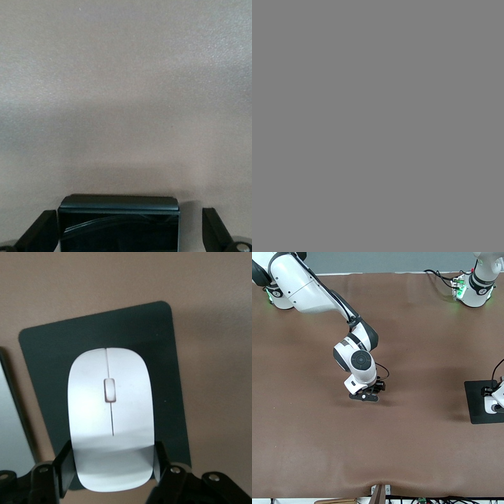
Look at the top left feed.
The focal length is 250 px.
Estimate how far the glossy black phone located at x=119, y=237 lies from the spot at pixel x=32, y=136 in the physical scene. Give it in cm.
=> around 8.2 cm
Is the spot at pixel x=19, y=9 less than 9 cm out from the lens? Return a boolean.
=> false
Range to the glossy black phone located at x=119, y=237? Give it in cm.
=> around 14.3 cm
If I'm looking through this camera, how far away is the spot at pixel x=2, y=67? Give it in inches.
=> around 6.1 in
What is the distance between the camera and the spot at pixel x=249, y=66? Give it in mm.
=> around 140 mm
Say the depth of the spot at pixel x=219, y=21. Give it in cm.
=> around 13.9 cm
